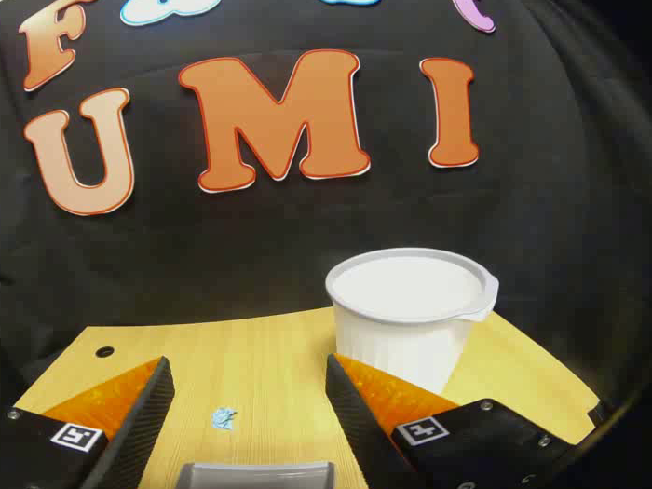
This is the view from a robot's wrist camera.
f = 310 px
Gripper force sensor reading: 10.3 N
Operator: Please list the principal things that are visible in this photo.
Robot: A lidded container, a small crumpled scrap, a partly visible grey object, a wooden surface, a dark backdrop with letter cut-outs, and the two fingers of a gripper are visible.
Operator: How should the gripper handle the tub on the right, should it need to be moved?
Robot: It should grasp the tub gently by its side and keep it upright so that the lid is not dislodged.
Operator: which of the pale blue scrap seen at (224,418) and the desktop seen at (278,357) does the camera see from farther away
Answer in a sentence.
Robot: The desktop is deeper.
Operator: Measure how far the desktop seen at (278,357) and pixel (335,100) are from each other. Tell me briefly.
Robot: Around 63.2 cm.
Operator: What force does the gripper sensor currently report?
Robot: The gripper sensor reports a force of 10.3 N.
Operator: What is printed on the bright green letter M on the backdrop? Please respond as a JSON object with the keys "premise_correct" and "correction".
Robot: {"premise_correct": false, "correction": "The letter M is orange-brown rather than bright green, and nothing appears to be printed on it."}
